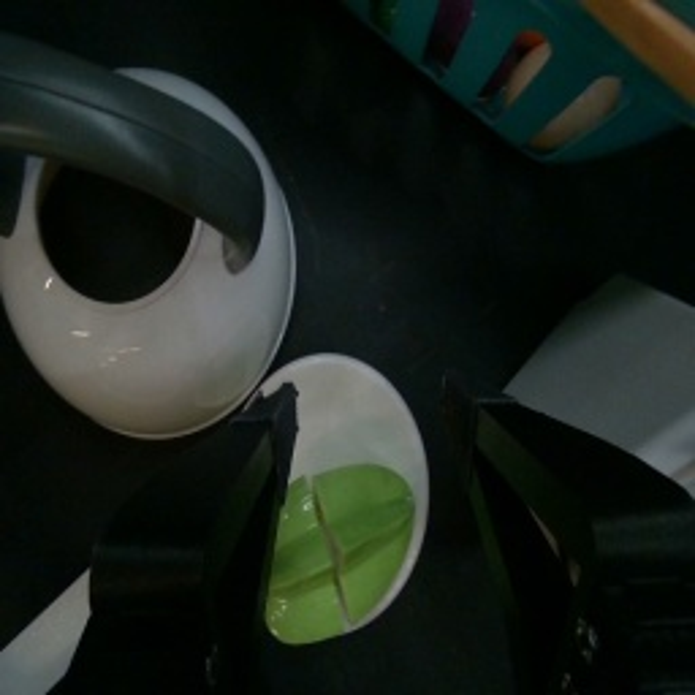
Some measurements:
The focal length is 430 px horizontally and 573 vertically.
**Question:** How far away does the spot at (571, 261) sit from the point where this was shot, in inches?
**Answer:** Approx. 8.9 inches.

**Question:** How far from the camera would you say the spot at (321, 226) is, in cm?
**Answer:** Approx. 20.7 centimeters.

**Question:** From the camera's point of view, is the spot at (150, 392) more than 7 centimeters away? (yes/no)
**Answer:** Yes.

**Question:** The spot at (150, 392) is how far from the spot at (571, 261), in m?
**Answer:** Approx. 0.209 meters.

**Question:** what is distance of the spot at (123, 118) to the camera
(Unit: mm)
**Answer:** Approx. 90 millimeters.

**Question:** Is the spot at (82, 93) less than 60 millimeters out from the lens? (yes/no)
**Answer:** No.

